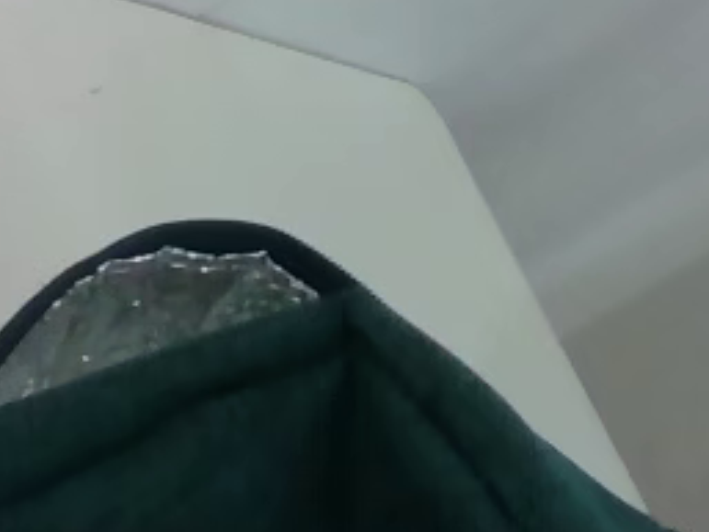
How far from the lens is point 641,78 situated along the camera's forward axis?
99.2cm

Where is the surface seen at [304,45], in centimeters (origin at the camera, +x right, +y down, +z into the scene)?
(-2.2, -9.8, 74.6)

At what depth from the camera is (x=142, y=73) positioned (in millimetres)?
620

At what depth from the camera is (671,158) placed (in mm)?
1194

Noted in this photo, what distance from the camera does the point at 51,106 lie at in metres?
0.55

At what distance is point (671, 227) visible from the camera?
4.564 feet

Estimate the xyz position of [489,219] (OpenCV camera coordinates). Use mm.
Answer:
(70, -24, 870)

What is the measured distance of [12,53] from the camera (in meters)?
0.55

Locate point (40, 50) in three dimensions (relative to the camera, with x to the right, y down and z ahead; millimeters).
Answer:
(-105, -72, 564)

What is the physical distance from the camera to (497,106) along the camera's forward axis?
0.93 meters

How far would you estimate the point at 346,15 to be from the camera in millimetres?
728

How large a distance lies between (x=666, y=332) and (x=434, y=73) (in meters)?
0.77

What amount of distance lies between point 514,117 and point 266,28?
0.28 meters

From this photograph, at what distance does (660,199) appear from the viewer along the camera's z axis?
1.29m
